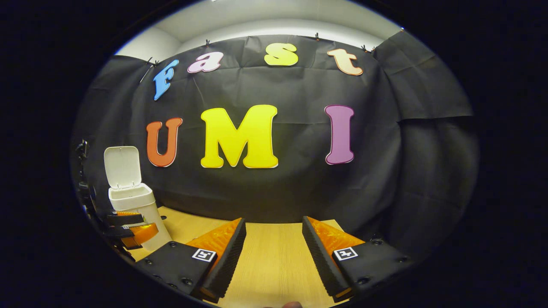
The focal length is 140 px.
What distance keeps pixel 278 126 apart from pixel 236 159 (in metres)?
0.234

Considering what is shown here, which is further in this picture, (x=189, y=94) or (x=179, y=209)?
(x=179, y=209)

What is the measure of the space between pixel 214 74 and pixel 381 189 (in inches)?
44.85

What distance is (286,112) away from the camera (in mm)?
548

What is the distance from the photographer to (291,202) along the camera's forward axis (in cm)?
60.4

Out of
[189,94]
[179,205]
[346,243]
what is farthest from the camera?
[179,205]

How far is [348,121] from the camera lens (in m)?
0.538

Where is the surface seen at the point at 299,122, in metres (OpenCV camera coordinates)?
(0.104, -0.165, 0.548)

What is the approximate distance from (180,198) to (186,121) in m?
0.468

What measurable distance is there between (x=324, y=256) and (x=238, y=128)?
0.561 metres

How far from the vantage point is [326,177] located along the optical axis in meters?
0.572

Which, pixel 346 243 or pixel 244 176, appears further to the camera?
pixel 244 176

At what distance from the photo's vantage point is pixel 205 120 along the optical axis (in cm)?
54.9

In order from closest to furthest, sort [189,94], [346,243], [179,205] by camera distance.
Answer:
[346,243] < [189,94] < [179,205]

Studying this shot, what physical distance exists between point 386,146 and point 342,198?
39.7 centimetres

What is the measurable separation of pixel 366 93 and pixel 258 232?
0.991m

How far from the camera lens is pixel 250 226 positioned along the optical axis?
2.010ft

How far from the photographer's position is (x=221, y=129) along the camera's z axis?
549mm

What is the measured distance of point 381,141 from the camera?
1.805 ft

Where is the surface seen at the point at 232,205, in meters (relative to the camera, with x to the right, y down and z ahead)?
(-0.205, 0.260, 0.606)

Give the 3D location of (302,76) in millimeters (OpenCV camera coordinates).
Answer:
(139, -460, 559)

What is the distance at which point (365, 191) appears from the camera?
0.576 m

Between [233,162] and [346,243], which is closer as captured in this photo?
[346,243]
